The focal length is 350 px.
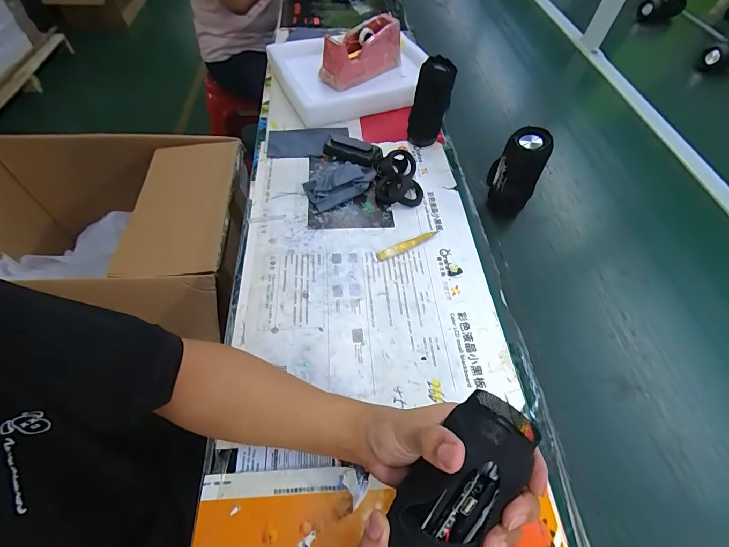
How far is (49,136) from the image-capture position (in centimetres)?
79.9

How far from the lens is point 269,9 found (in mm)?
1195

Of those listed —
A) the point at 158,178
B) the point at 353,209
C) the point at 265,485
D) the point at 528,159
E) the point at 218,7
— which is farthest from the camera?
the point at 218,7

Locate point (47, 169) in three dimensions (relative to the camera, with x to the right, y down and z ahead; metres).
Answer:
(-0.792, -0.261, 0.866)

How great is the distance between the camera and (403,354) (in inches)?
18.02

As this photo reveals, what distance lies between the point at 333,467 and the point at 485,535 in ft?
0.606

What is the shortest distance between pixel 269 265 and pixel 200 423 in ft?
0.788

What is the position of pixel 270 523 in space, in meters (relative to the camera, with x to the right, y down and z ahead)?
(-0.095, 0.252, 0.350)

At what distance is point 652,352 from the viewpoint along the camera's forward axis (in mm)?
502

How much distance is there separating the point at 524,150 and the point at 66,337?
0.609 m

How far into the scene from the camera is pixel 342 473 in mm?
374

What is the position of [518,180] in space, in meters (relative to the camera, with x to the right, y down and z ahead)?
(0.251, -0.152, 0.566)

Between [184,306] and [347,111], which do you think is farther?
[347,111]

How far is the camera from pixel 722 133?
3.381 feet

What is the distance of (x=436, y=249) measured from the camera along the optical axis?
559 millimetres

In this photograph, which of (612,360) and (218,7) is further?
(218,7)

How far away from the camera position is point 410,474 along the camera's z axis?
0.962 feet

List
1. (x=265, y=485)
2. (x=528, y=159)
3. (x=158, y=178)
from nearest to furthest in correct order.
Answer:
(x=265, y=485), (x=528, y=159), (x=158, y=178)

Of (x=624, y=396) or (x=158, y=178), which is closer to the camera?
(x=624, y=396)

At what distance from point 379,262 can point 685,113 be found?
3.934ft

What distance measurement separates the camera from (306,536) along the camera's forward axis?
0.344 m

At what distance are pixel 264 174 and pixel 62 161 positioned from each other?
0.592 m

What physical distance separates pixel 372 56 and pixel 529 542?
2.944 feet
